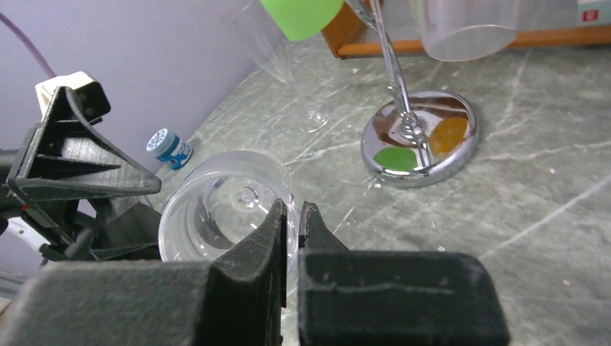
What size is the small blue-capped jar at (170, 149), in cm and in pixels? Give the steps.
Real size: about 8.8 cm
Edges: (152, 136), (186, 161)
Size in the image = sqrt((186 - 152)^2 + (161 - 136)^2) = 42 px
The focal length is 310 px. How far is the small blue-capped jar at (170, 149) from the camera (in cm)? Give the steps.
Distance = focal length * real size / size in the image = 310 * 8.8 / 42 = 65.0 cm
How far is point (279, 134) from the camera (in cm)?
56.4
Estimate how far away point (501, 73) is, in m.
0.396
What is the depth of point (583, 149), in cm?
29.7
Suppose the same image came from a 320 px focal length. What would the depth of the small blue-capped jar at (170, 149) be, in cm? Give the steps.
Distance = focal length * real size / size in the image = 320 * 8.8 / 42 = 67.0 cm
